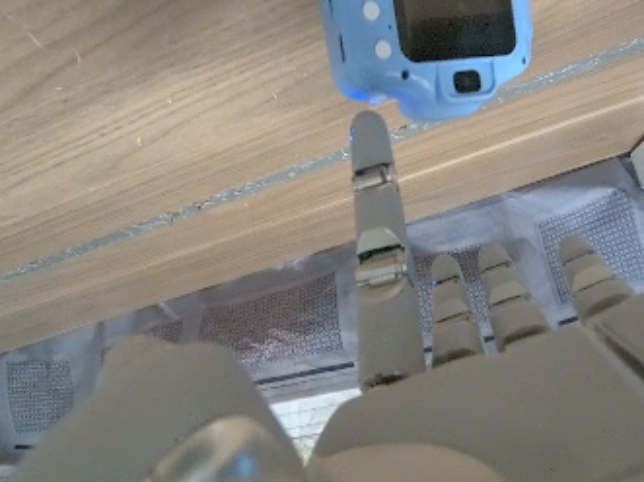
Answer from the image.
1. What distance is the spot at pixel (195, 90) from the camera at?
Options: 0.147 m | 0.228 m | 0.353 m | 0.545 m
0.228 m
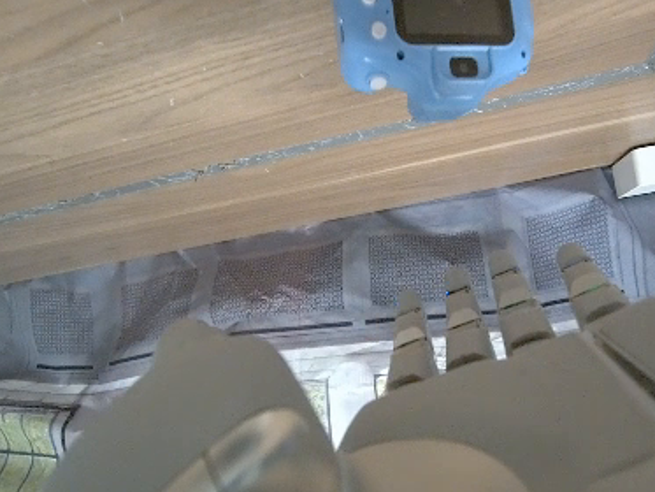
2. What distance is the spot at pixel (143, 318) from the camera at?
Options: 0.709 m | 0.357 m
0.709 m
